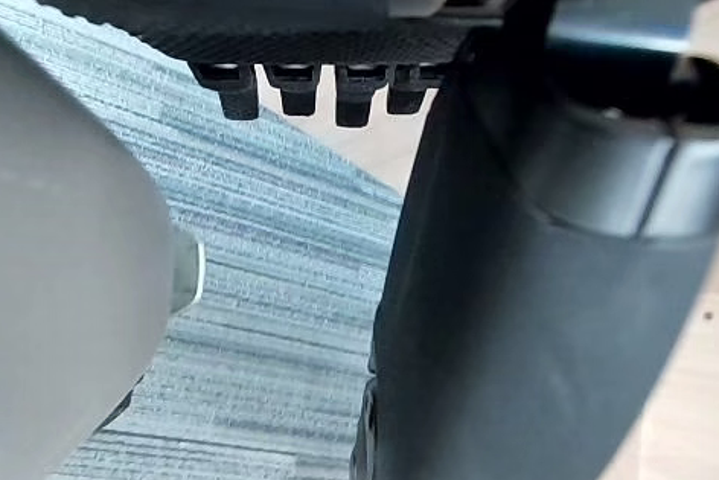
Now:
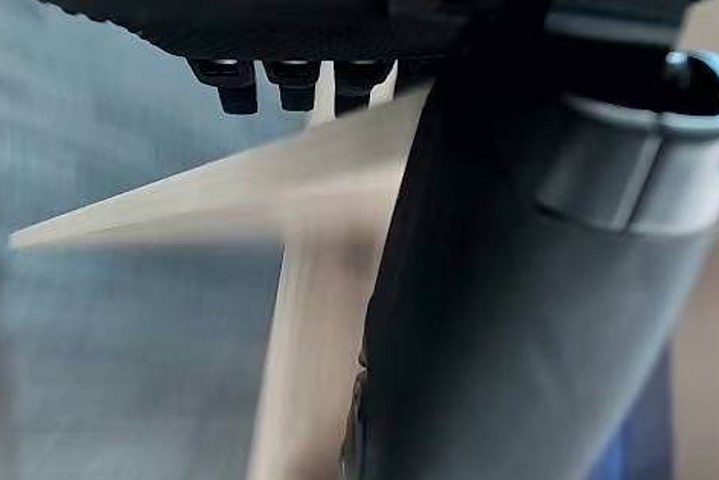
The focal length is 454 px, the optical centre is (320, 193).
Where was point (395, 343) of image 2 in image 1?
on the gripper
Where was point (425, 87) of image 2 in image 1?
on the gripper
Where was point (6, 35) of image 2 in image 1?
hidden
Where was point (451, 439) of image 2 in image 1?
on the gripper
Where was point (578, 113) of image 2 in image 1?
on the gripper
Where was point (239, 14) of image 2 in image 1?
on the gripper
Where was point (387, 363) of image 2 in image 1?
on the gripper
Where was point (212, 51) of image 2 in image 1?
on the gripper
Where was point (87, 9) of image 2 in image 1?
on the gripper
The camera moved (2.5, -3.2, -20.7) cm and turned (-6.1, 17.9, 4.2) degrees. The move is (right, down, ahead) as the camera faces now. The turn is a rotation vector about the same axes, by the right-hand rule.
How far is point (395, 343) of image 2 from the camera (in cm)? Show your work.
Match in image 1: it moves with the camera, so can't triangulate
Depth ~ 6.4 cm
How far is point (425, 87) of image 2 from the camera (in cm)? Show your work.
Match in image 1: it moves with the camera, so can't triangulate
Depth ~ 8.4 cm
